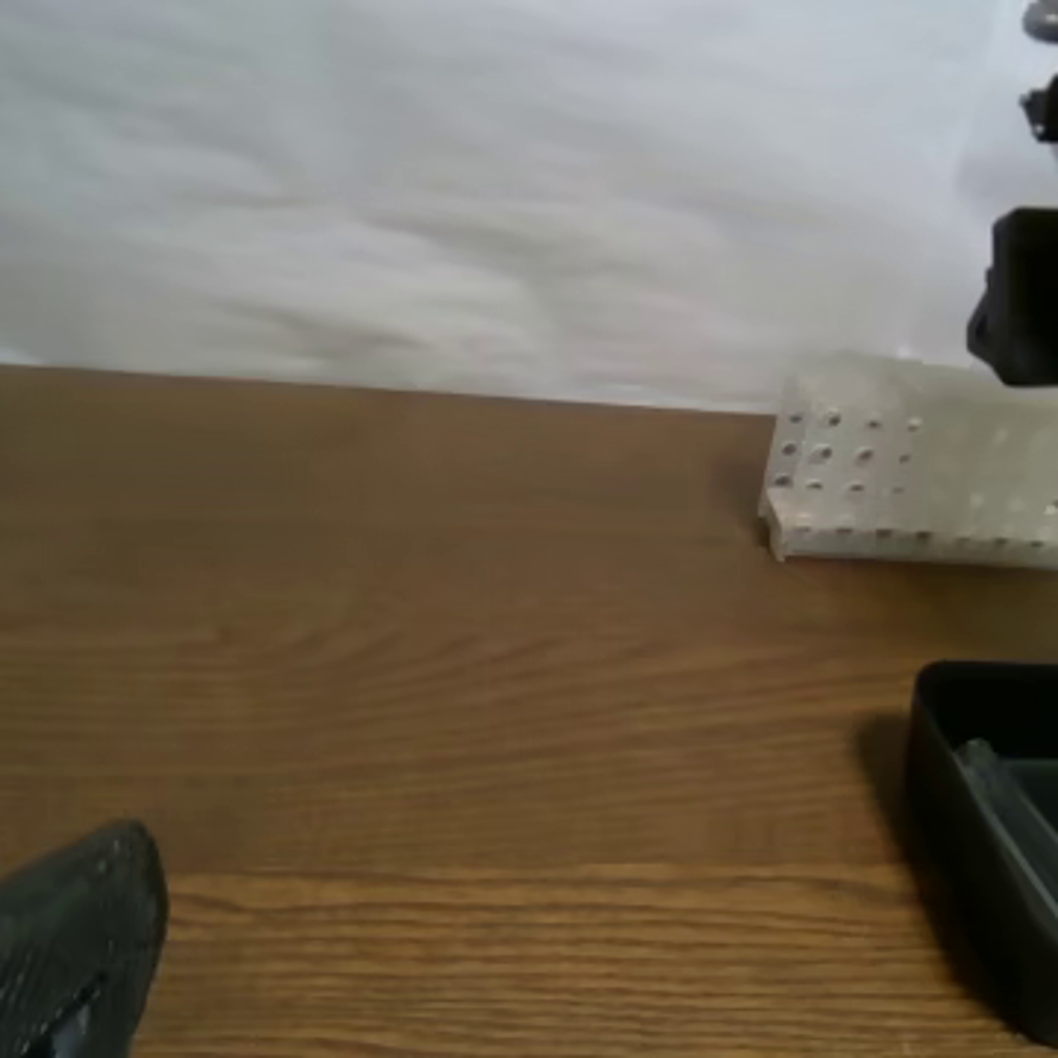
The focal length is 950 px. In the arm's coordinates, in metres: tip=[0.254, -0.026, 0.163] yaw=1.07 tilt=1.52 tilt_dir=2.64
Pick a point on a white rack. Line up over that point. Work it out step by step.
White rack: at (950, 468)
Spot straight below the gripper: below the picture
Error right in the picture ≈ 0.170 m
Error up in the picture ≈ 0.377 m
Picture right, in the arm's axes = (cos(yaw), sin(yaw)) = (cos(1.07), sin(1.07)) = (0.480, 0.877)
Picture up, in the arm's axes = (-sin(yaw), cos(yaw)) = (-0.877, 0.480)
Move = error right · picture right + error up · picture up = 0.170 · (0.480, 0.877) + 0.377 · (-0.877, 0.480) = (-0.249, 0.330) m
Goal = tip + move = (0.254, -0.026) + (-0.249, 0.330) = (0.005, 0.304) m
Length of the move = √((-0.249)² + 0.330²) = 0.413 m
Lined up already (within 0.02 m)? 0.413 ≥ 0.02, so no
